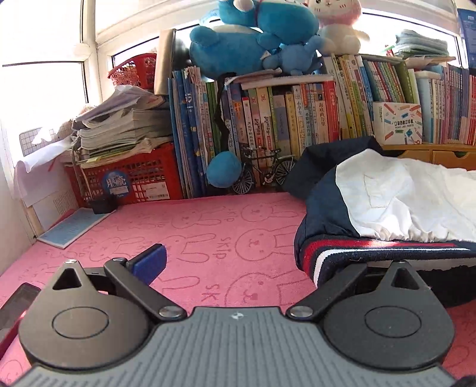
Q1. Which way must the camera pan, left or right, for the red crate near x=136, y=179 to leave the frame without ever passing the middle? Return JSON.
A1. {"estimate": "right"}

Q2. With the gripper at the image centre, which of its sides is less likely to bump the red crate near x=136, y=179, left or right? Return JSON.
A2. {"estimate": "right"}

